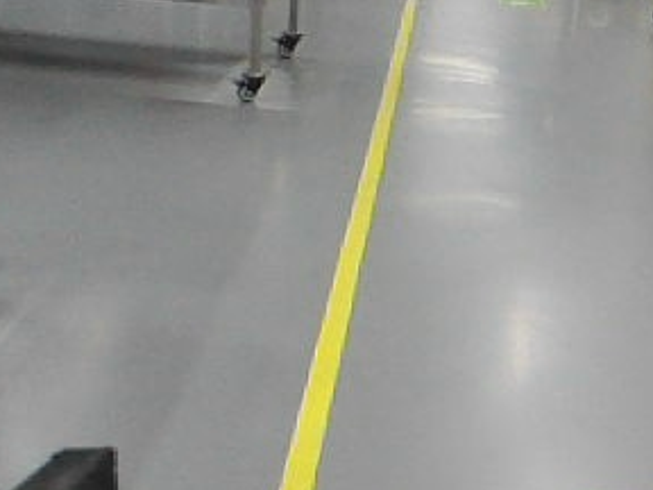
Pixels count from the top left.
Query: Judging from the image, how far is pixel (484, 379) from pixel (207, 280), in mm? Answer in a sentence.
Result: In the real scene, pixel (484, 379) and pixel (207, 280) are separated by 765 mm, point to point.
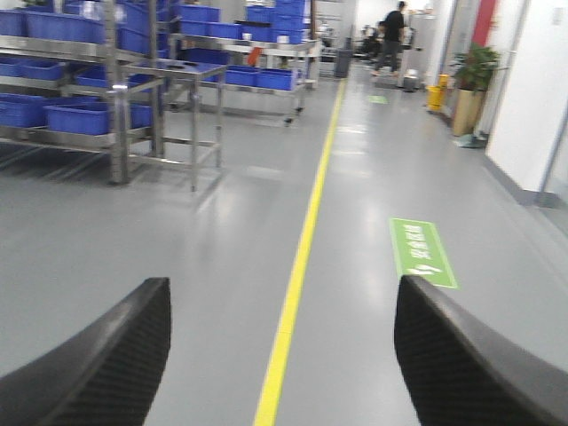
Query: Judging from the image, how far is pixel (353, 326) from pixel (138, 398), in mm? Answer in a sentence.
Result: In the real scene, pixel (353, 326) and pixel (138, 398) are separated by 1785 mm, point to point.
